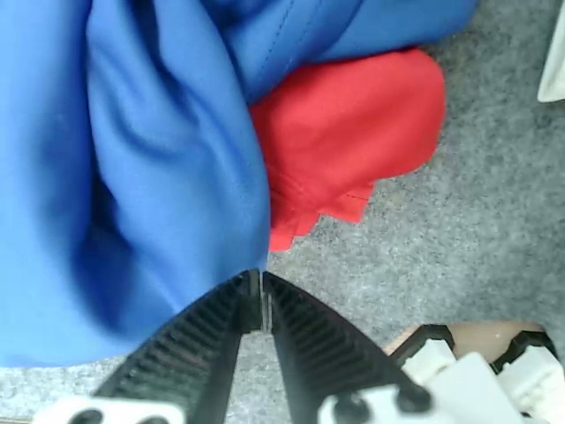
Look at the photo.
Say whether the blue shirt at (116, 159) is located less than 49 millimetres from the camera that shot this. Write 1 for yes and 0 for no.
0

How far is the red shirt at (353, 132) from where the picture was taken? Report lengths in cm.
~12.9 centimetres

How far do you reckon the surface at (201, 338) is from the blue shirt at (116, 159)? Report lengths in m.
~0.052 metres

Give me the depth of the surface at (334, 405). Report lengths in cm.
~7.4 centimetres

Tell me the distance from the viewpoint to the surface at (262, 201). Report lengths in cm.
~12.2 centimetres

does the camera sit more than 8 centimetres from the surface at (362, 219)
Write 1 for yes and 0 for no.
1

